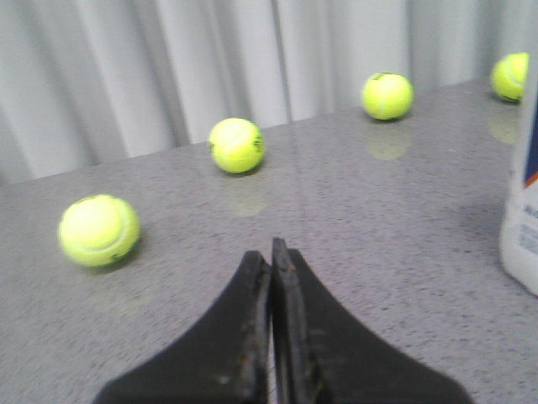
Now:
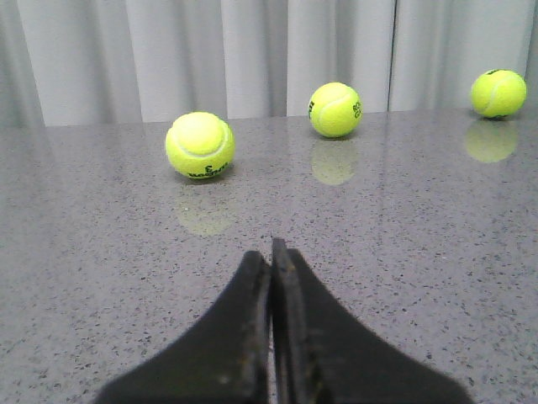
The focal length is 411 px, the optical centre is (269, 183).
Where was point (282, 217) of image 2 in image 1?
[200, 309]
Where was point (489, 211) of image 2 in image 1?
[391, 263]
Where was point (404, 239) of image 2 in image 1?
hidden
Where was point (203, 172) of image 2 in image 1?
[108, 261]
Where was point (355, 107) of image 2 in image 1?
[256, 143]
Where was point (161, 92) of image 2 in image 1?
[46, 144]
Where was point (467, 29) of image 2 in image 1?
[351, 30]
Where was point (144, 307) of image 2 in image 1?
out of view
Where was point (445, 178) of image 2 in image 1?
[349, 220]
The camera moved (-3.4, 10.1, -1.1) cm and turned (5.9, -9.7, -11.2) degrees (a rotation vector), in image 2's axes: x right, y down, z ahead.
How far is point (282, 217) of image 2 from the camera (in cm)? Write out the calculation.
Same point in image 1: (200, 309)
Lens distortion: small
Without the rotation = (200, 309) rotated by (-5.9, 9.7, 11.2) degrees = (241, 344)
Parallax in y = 344 - 217 = 127 px
Pixels from centre = 344 - 183 = 161 px
Depth = (focal length × move down - pixels from centre × move ahead) / parallax = (411 × 10.1 - 161 × (-1.1)) / 127 = (4151.1 - (-177.1)) / 127 = 4328.2 / 127 = 34.1 cm
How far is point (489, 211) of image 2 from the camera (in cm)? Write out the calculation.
Same point in image 1: (391, 263)
Lens distortion: small
Without the rotation = (391, 263) rotated by (-5.9, 9.7, 11.2) degrees = (452, 347)
Parallax in y = 347 - 211 = 136 px
Pixels from centre = 347 - 183 = 164 px
Depth = (focal length × move down - pixels from centre × move ahead) / parallax = (411 × 10.1 - 164 × (-1.1)) / 136 = (4151.1 - (-180.4)) / 136 = 4331.5 / 136 = 31.8 cm
